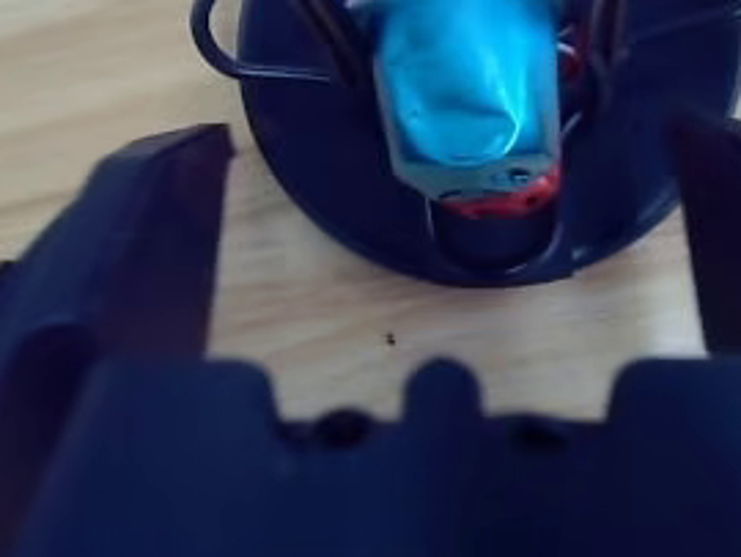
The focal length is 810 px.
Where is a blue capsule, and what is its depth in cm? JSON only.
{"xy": [470, 86], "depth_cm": 10.7}
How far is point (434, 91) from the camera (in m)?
0.108
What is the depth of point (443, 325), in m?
0.173
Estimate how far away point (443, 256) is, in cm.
16.9
